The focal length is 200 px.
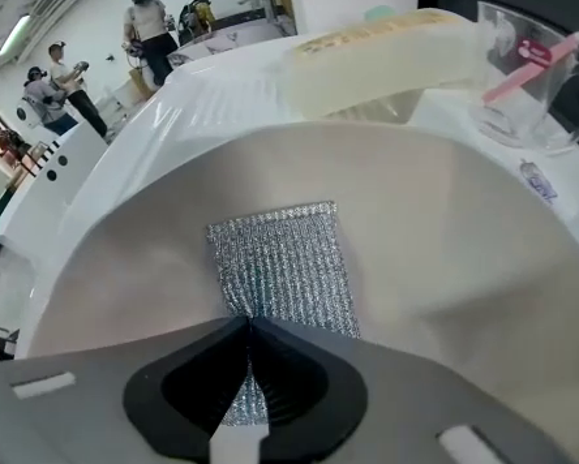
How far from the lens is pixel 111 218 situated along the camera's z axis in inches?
3.32

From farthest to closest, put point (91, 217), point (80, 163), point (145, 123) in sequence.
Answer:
point (80, 163) > point (145, 123) > point (91, 217)

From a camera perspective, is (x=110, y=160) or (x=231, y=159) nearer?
(x=231, y=159)

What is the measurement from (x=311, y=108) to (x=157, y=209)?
199mm

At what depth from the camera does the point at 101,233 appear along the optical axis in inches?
3.15

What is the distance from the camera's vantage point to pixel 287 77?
184 millimetres

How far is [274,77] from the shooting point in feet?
0.84

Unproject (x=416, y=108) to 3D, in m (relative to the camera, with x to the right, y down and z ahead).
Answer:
(0.157, -0.141, 0.196)

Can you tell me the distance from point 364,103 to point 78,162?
2530 mm

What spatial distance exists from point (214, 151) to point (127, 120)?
3.92 meters

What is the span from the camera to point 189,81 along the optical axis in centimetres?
26.1

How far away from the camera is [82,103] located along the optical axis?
151.1cm

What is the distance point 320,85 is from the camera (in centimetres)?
18.5

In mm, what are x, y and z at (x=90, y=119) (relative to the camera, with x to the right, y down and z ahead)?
(-2926, -1715, 1752)

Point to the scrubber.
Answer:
(279, 258)

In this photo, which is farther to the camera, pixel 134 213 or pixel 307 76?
pixel 307 76

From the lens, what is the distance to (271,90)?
24.4cm

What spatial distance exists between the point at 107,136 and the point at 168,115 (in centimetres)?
362.3
